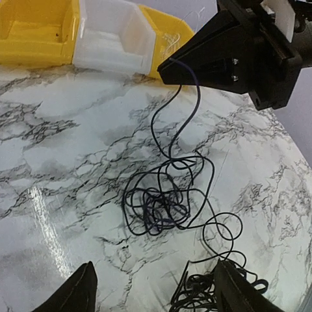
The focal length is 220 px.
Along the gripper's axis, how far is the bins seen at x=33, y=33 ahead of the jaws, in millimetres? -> 302 mm
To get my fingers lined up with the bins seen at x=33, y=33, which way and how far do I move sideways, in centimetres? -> 21.2 cm to the left
